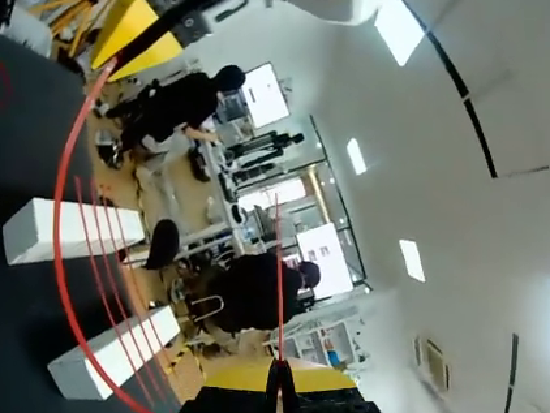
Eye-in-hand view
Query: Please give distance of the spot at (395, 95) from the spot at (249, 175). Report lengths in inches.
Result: 133.5
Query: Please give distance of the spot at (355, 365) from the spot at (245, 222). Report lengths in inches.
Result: 155.6
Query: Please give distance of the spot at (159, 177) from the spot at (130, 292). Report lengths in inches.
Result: 54.6
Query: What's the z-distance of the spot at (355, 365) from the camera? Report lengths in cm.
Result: 428.0
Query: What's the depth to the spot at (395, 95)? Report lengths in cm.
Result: 261.7
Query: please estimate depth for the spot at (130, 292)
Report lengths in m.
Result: 1.599
